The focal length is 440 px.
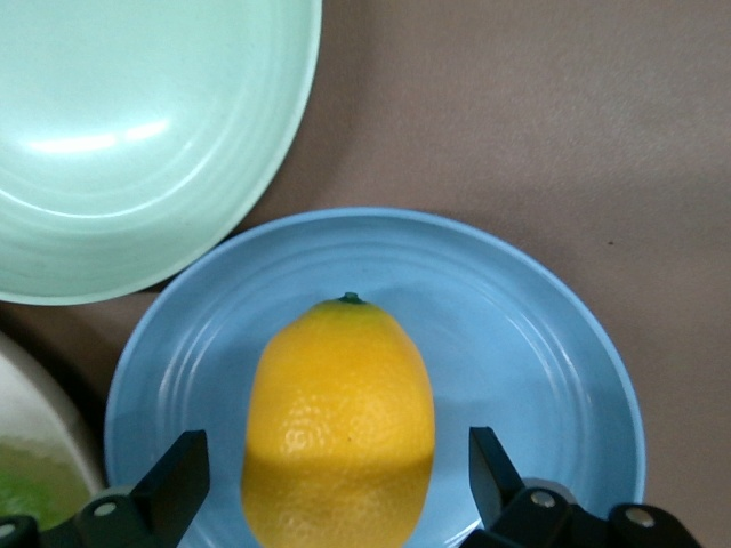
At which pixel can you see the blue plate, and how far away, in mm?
[537, 344], 165 mm

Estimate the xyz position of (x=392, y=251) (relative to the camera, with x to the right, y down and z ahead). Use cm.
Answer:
(0.9, -0.9, 15.9)

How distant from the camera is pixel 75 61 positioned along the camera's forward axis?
15.7 centimetres

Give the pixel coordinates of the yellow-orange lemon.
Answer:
[340, 412]

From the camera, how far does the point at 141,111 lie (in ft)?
0.522

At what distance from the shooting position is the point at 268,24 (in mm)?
144

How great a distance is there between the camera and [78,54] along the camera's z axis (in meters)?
0.156

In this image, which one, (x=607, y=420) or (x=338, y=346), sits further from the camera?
(x=607, y=420)

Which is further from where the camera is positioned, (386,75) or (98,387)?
(98,387)

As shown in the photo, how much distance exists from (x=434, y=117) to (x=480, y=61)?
0.079 feet

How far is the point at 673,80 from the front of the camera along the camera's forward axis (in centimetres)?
15.1

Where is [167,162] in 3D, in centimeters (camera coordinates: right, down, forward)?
(-7.4, -4.2, 16.1)

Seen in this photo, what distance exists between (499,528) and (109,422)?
0.142 metres

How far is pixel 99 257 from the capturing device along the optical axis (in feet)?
0.527

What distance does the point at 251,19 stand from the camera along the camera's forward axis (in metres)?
0.147

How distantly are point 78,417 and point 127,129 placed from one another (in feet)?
0.375

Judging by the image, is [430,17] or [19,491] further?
[19,491]

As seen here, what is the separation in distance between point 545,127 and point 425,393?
0.102 metres

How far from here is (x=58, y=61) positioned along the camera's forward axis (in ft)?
0.515
